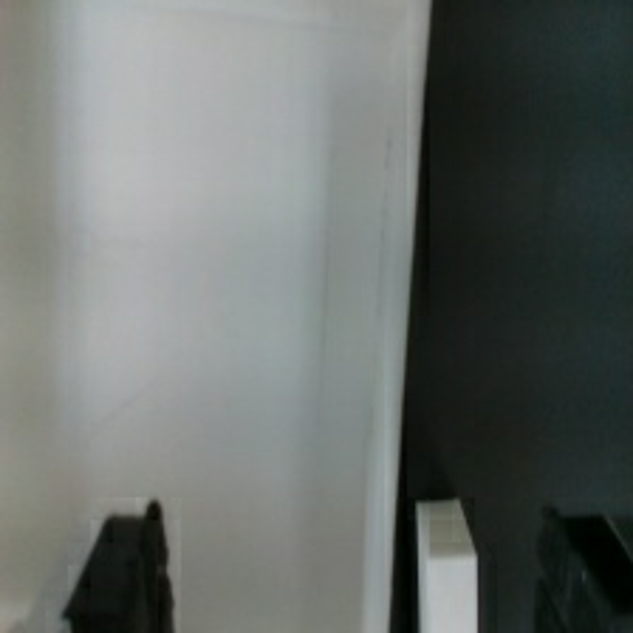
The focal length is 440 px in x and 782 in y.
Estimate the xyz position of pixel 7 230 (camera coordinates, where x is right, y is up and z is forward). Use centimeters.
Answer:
(-15.1, 2.2, 21.5)

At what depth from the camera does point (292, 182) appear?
0.21 meters

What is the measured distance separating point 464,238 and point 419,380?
0.04 metres

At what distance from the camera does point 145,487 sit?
0.747ft

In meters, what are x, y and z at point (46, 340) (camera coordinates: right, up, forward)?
(-0.135, -0.008, 0.221)

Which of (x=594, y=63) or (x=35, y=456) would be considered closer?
(x=594, y=63)

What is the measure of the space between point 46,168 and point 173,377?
8.0 cm

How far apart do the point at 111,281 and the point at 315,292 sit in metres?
0.10

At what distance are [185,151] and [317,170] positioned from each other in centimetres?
6.2

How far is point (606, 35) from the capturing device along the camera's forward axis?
0.19 meters

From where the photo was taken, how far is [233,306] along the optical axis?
0.703 ft

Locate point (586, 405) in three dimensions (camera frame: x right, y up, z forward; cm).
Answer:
(12.6, -2.5, 21.2)

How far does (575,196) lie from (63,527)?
265mm

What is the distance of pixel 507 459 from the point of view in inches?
8.55

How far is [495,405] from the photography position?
0.21 meters

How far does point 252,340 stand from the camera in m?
0.22

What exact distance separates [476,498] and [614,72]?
125 millimetres

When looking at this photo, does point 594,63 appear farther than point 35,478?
No

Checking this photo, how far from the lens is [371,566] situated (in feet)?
0.74

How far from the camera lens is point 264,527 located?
0.23 meters
